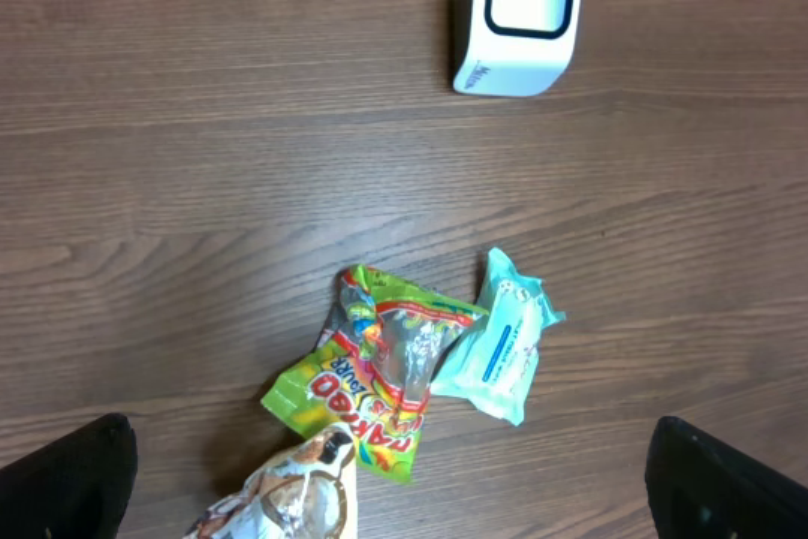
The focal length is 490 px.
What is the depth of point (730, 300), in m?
0.48
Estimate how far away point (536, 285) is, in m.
0.40
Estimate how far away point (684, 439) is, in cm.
8.2
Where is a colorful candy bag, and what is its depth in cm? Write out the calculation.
Pixel: (358, 382)
Edges: (344, 421), (408, 282)
Apparent size = sqrt((408 - 344)**2 + (421 - 282)**2) = 153 px
Physical size ~ 11.7 cm
Depth = focal length * physical size / apparent size = 490 * 11.7 / 153 = 37.5 cm
